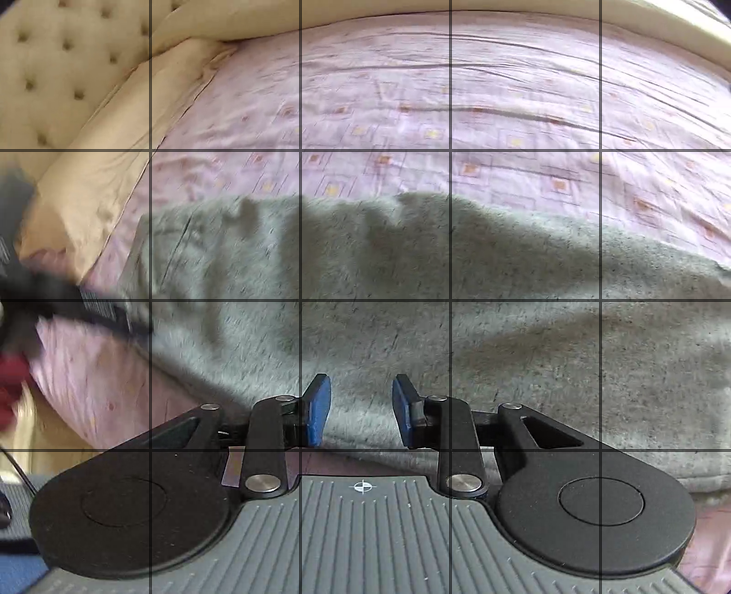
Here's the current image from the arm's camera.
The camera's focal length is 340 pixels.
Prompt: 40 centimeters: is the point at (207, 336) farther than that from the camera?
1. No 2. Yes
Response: 1

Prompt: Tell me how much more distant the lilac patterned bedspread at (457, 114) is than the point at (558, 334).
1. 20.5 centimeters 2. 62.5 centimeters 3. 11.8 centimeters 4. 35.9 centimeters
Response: 3

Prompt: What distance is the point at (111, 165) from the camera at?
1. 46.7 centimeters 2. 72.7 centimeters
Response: 1

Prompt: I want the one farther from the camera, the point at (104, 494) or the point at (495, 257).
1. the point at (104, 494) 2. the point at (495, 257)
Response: 2

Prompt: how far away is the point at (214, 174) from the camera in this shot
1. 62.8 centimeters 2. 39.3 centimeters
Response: 2

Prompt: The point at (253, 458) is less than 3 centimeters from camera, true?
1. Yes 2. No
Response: 2

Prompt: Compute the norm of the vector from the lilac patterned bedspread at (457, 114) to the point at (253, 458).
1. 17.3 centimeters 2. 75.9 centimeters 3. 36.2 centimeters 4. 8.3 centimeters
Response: 3

